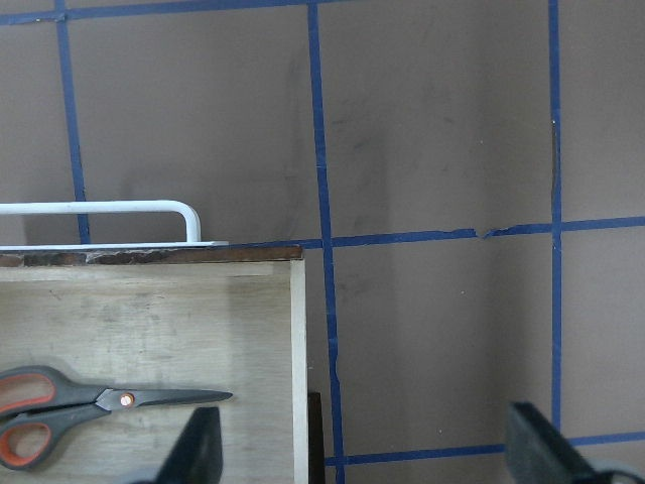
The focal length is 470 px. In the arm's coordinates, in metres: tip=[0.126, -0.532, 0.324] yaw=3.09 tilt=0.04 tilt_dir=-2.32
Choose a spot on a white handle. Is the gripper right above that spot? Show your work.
White handle: at (124, 206)
Going straight down, the gripper lands at: (328, 279)
Offset right in the picture ≈ -0.149 m
Offset up in the picture ≈ 0.075 m
Picture right, in the arm's axes = (cos(yaw), sin(yaw)) = (cos(3.09), sin(3.09)) = (-0.999, 0.052)
Picture up, in the arm's axes = (-sin(yaw), cos(yaw)) = (-0.052, -0.999)
Move = offset right * picture right + offset up * picture up = -0.149 * (-0.999, 0.052) + 0.075 * (-0.052, -0.999) = (0.145, -0.083) m
Goal = tip + move = (0.126, -0.532) + (0.145, -0.083) = (0.271, -0.615) m
Distance to move = sqrt(0.145^2 + (-0.083)^2) = 0.167 m
Lined up (within 0.02 m)? 0.167 >= 0.02, so no
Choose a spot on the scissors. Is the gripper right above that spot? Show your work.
Scissors: at (66, 403)
Going straight down, the gripper lands at: (328, 279)
Offset right in the picture ≈ -0.207 m
Offset up in the picture ≈ -0.076 m
Picture right, in the arm's axes = (cos(yaw), sin(yaw)) = (cos(3.09), sin(3.09)) = (-0.999, 0.052)
Picture up, in the arm's axes = (-sin(yaw), cos(yaw)) = (-0.052, -0.999)
Move = offset right * picture right + offset up * picture up = -0.207 * (-0.999, 0.052) + (-0.076) * (-0.052, -0.999) = (0.211, 0.065) m
Goal = tip + move = (0.126, -0.532) + (0.211, 0.065) = (0.337, -0.467) m
Distance to move = sqrt(0.211^2 + 0.065^2) = 0.221 m
Lined up (within 0.02 m)? 0.221 >= 0.02, so no
